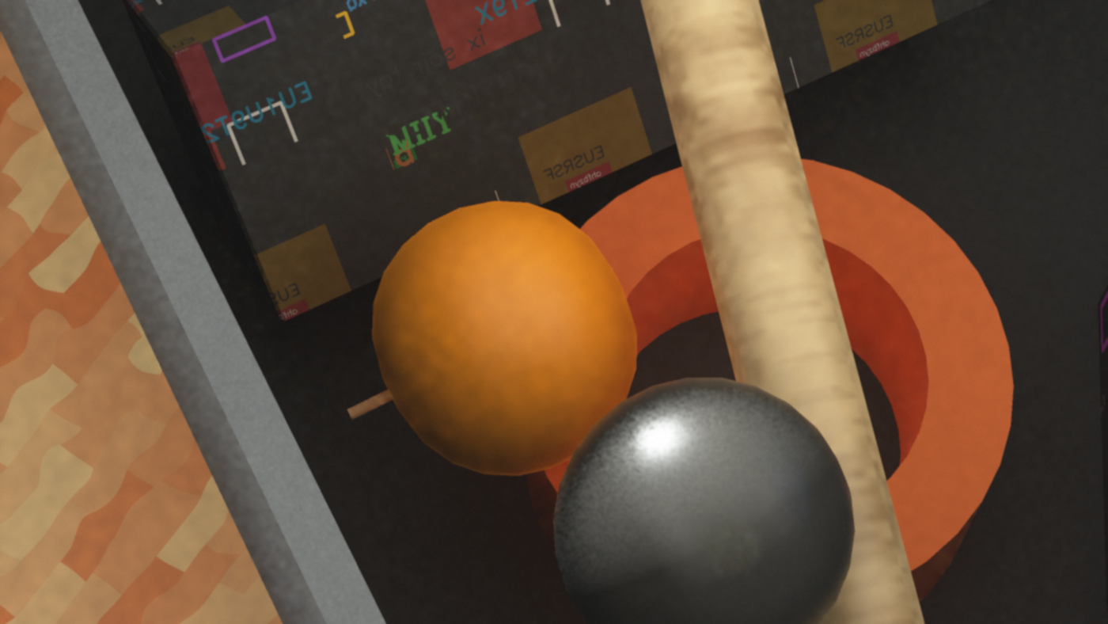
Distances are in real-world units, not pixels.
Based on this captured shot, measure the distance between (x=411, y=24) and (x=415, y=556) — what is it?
0.437 feet

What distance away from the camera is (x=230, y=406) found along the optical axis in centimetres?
36.2

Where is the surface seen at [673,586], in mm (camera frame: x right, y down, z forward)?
(21, 49, 415)

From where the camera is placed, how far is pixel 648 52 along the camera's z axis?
56.4cm

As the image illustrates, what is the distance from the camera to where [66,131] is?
0.487m

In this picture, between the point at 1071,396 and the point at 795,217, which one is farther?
the point at 1071,396

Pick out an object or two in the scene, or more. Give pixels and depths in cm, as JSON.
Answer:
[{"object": "ball", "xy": [703, 511], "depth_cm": 41.3}]

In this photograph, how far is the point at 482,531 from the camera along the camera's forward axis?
1.909 feet

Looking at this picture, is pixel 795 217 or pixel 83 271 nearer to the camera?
pixel 795 217

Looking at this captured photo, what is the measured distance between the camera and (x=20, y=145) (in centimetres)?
63.0

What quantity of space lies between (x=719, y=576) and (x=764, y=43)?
13.2cm

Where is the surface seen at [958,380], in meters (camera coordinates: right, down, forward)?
(0.095, 0.016, 0.547)

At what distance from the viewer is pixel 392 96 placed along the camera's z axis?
54.5 cm

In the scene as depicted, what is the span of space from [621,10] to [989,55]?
0.131 metres

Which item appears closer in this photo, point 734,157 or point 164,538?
point 734,157

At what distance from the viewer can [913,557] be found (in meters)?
0.529

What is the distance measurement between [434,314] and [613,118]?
0.320 feet

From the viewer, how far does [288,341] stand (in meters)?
0.603
